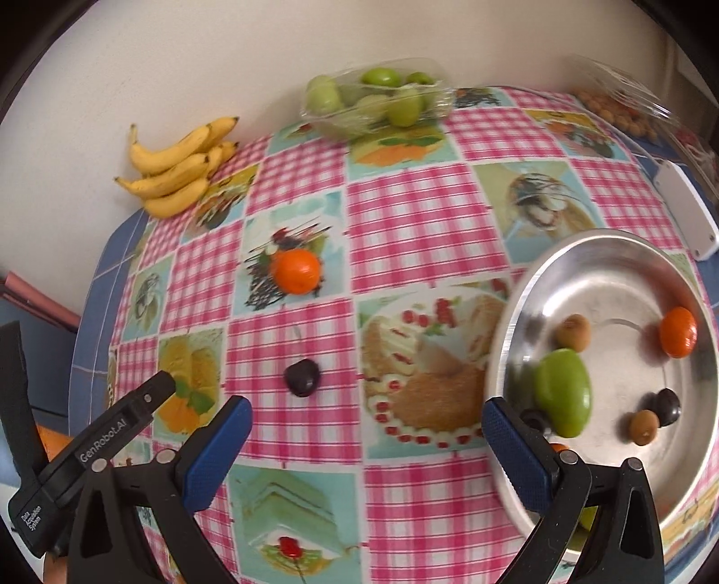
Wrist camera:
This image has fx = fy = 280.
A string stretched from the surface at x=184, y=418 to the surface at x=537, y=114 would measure 55.5 cm.
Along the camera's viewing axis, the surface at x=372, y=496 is 15.8 cm out.
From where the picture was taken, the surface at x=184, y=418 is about 21.9 cm away.
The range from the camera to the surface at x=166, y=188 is 31.5 cm.
